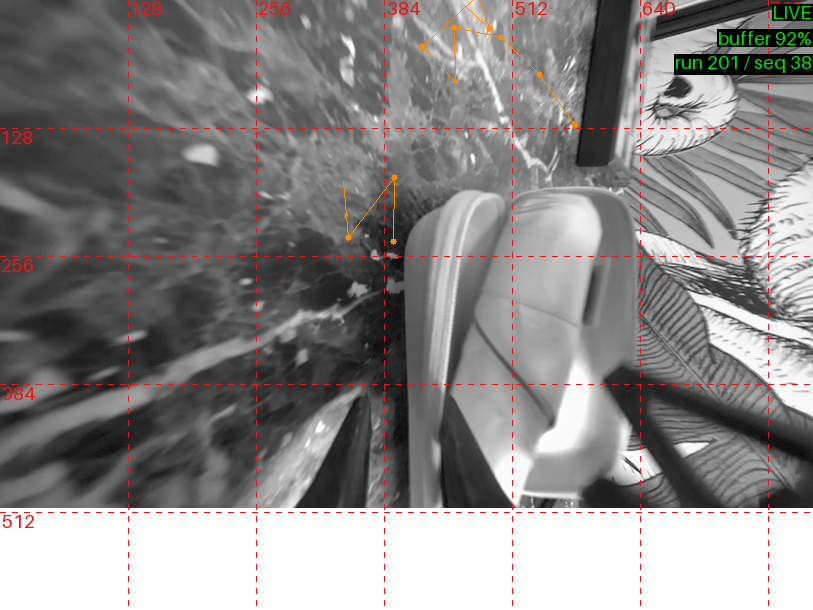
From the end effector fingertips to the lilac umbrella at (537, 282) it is 7 centimetres.
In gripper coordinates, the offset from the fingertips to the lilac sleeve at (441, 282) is 1 centimetre to the right, 4 centimetres up and 1 centimetre forward.
